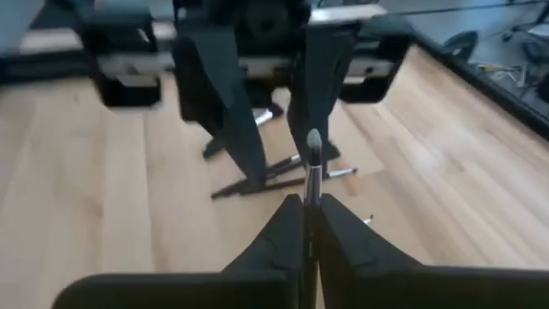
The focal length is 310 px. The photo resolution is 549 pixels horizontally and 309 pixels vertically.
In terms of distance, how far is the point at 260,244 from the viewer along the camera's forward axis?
0.226 feet

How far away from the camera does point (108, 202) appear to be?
0.323 metres

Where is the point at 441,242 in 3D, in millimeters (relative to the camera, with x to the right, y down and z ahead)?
(167, 88, 306)

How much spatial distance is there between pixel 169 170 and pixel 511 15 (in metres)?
4.043

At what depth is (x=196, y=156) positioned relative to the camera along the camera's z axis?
374mm

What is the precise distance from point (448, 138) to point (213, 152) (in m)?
0.315

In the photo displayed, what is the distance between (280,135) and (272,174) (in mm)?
70

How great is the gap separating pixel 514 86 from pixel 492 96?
219.5cm

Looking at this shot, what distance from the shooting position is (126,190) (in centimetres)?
33.4

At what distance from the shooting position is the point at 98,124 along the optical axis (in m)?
0.407

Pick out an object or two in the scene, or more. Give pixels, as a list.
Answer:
- makeup brush (311, 164)

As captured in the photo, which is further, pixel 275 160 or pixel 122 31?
pixel 275 160

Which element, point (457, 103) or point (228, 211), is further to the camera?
point (457, 103)

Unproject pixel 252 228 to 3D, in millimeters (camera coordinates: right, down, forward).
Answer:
(-22, 73, 309)

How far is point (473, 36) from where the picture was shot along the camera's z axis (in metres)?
0.576

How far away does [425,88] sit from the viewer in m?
0.505

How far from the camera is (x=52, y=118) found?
412 millimetres
